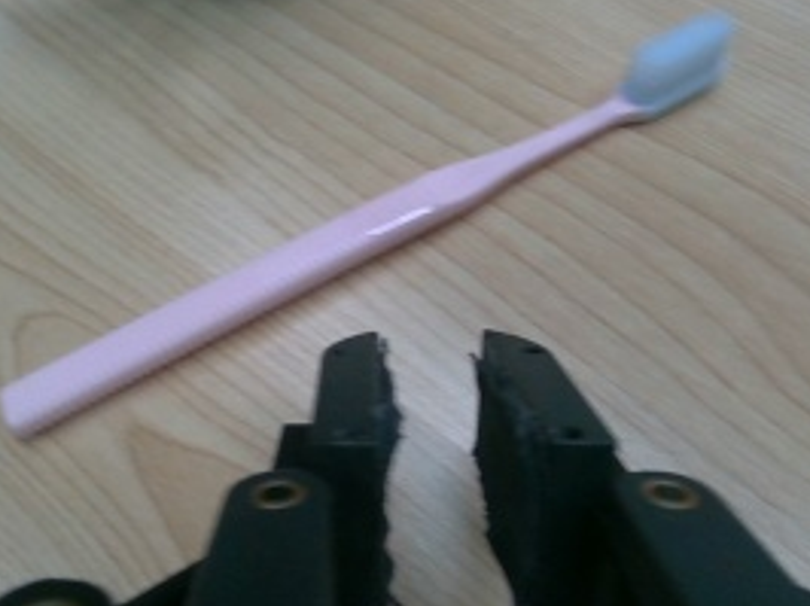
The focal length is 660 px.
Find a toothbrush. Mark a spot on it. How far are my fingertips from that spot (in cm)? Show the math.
Where the fingertips would meet: at (425, 388), depth ≈ 11.2 cm
Toothbrush: at (677, 68), depth ≈ 15.9 cm
Ahead = object depth − fingertip depth = 15.9 − 11.2 = 4.7 cm
Right of the fingertips ≈ 6.4 cm
Down from the fingertips ≈ -7.4 cm
Straight-line distance = √(ahead² + right² + down²) = √(4.7² + 6.4² + (-7.4)²) = 10.9 cm
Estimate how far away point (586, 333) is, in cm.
14.0
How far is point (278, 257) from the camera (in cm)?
15.0
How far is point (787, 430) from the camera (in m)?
0.126
